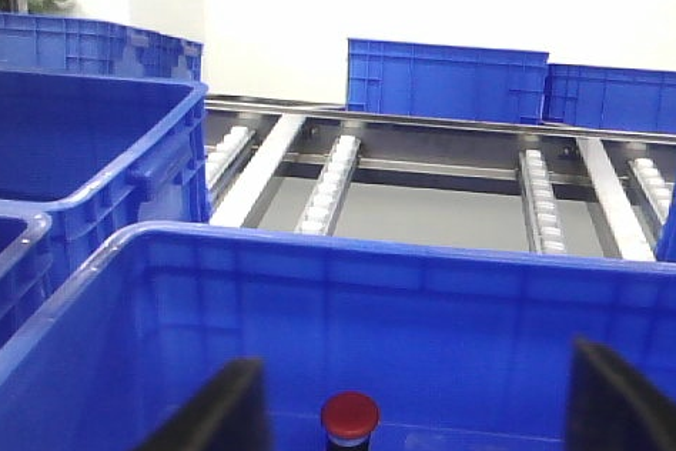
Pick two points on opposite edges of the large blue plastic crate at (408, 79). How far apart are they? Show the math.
Physical size ≈ 39.4 cm
Opposite edges: (349, 75), (542, 88)
Size in pixels = √((542 − 349)² + (88 − 75)²) = 193 px
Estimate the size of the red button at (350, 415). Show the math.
Physical size ≈ 3.7 cm
Opposite edges: (321, 415), (378, 415)
Size in pixels = 378 − 321 = 57 px
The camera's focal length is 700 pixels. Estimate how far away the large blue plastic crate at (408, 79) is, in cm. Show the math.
Distance from the camera = focal length × physical size ÷ size in pixels = 700 × 39.4 ÷ 193 = 142.9 cm
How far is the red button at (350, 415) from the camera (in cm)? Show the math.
Distance from the camera = focal length × physical size ÷ size in pixels = 700 × 3.7 ÷ 57 = 45.4 cm
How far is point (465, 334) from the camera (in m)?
0.50
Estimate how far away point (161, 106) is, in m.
0.78
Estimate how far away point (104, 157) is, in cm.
80.8
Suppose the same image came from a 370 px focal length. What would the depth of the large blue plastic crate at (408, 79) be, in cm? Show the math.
Distance from the camera = focal length × physical size ÷ size in pixels = 370 × 39.4 ÷ 193 = 75.5 cm
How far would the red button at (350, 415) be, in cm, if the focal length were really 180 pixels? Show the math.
Distance from the camera = focal length × physical size ÷ size in pixels = 180 × 3.7 ÷ 57 = 11.7 cm
